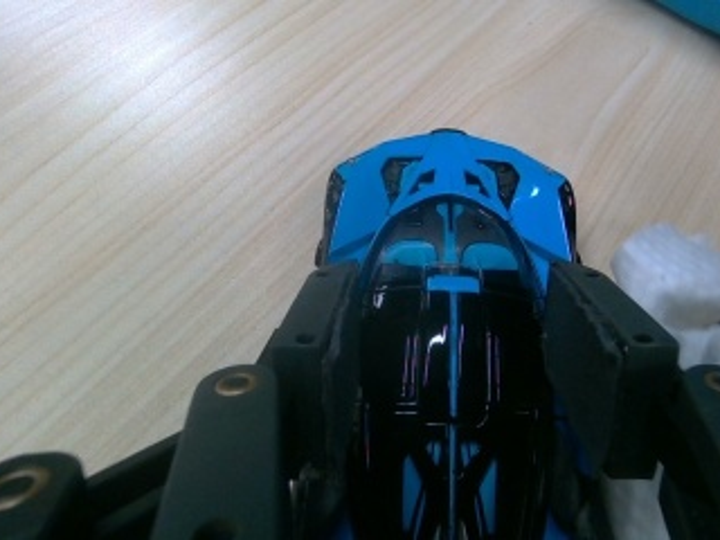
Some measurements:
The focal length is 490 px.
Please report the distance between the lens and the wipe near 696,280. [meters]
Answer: 0.091 m
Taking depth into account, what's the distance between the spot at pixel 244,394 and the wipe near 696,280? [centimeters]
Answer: 8.7 cm
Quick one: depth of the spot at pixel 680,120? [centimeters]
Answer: 16.5 cm
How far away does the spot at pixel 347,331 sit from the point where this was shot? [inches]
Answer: 3.2 in
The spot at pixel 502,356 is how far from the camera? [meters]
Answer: 0.085 m
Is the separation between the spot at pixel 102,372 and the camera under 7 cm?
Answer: no
